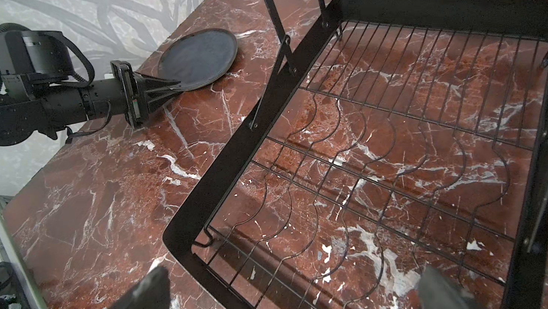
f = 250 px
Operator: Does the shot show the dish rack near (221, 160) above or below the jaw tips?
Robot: above
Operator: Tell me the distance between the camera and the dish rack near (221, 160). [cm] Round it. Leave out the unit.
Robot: 29
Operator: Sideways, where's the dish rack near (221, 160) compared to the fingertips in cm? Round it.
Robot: left: 9
